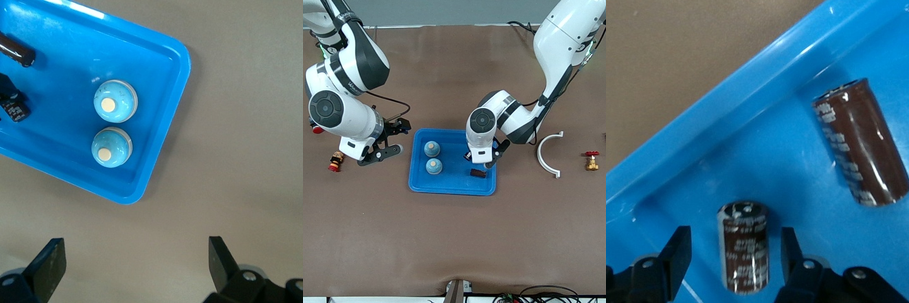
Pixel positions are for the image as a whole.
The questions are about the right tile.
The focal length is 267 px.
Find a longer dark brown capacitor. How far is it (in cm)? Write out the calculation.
Pixel: (861, 142)
Edge pixels: (835, 158), (891, 133)
Size in the image = √((891 − 835)² + (158 − 133)²) = 61 px
Real size ≈ 3.0 cm
Depth = focal length × real size ÷ size in the image = 267 × 3.0 ÷ 61 = 13.1 cm
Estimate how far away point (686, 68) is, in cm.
15.8
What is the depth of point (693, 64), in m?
0.157
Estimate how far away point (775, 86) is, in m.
0.134
